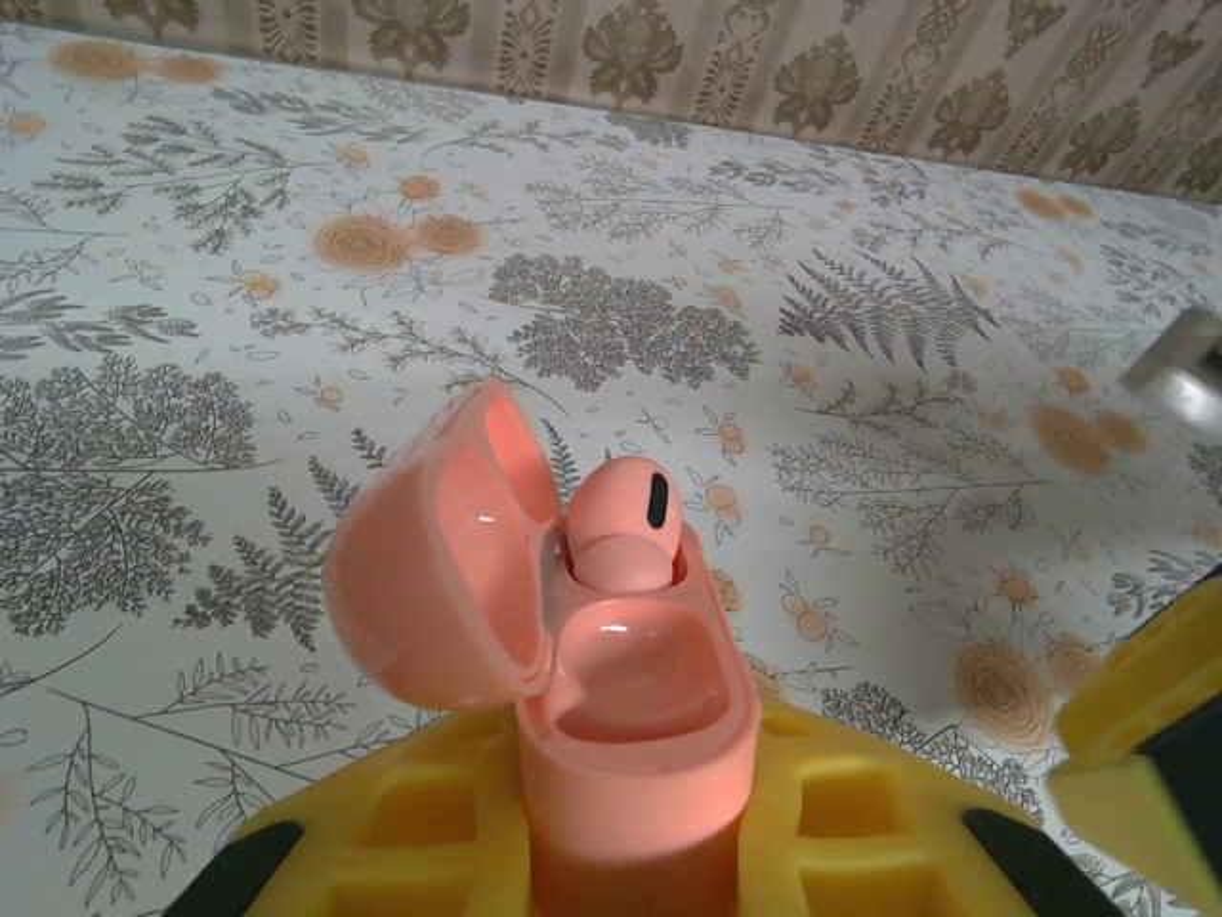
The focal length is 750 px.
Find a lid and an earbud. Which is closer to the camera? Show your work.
Lid: pixel (440, 554), depth ≈ 6.3 cm
Earbud: pixel (625, 516), depth ≈ 8.9 cm
Depths: 6.3 < 8.9
Answer: lid
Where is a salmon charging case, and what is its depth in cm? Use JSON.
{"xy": [461, 606], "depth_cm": 6.2}
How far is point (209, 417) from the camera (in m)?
0.264
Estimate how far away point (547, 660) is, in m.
0.070
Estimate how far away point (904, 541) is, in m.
0.312
